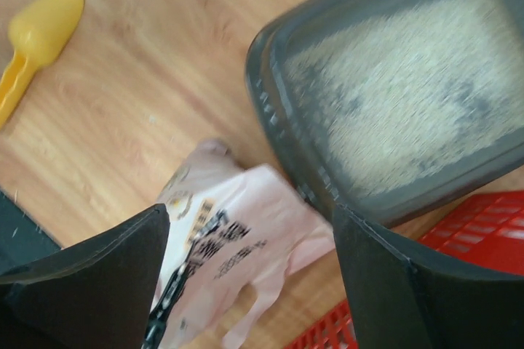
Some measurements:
Prompt: If I slice the image with a vertical cut through the gripper, which piece, left or right, would not contain the yellow scoop at pixel [42, 25]?
Response: right

Prompt: After a pan to centre the yellow scoop at pixel [42, 25] that goes twice as far as needed, on which side of centre does the yellow scoop at pixel [42, 25] end up, left or right?
Response: right

